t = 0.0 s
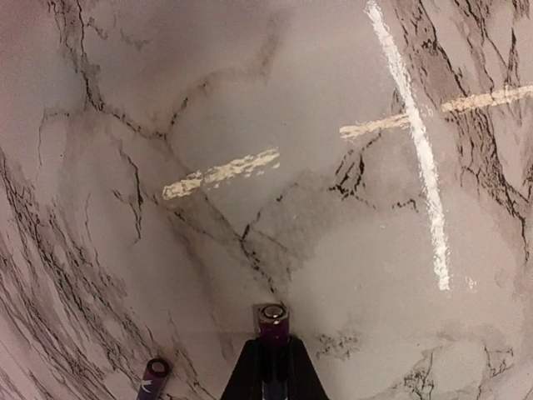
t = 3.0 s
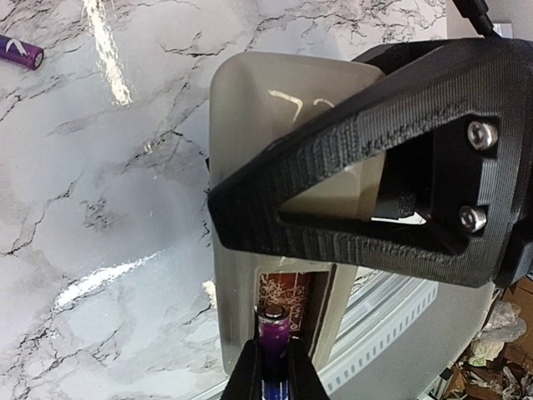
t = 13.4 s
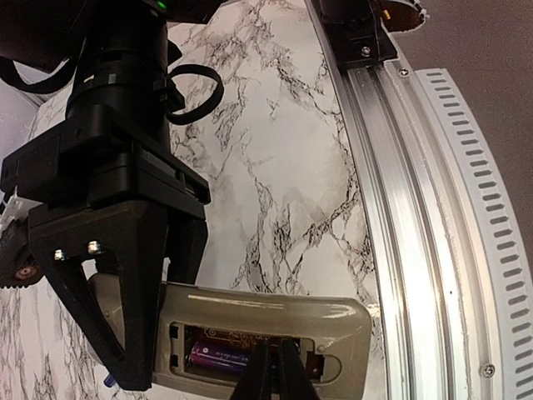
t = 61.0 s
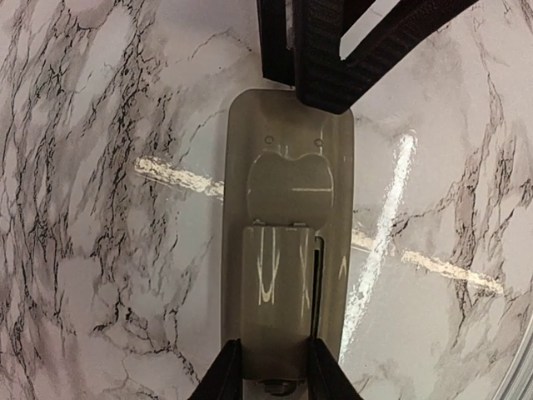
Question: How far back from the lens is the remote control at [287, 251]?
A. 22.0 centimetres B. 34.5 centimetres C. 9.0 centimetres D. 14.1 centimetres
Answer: C

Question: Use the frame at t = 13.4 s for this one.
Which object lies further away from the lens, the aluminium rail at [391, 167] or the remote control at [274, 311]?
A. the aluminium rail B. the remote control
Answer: A

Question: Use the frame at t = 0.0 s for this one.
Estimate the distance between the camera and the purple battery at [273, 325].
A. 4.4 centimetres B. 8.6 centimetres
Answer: B

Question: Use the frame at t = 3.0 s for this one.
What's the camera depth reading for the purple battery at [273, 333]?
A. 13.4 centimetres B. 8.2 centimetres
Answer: B

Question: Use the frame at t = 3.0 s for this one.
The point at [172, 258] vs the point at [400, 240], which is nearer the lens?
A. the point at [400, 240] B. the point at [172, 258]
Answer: A

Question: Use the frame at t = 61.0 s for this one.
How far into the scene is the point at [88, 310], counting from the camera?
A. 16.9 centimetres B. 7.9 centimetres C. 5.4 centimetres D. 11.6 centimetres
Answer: D

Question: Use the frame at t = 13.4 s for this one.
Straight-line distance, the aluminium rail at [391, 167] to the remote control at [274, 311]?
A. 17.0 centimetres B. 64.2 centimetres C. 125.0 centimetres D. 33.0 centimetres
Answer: A

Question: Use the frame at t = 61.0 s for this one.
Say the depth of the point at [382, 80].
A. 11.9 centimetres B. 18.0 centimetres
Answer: A

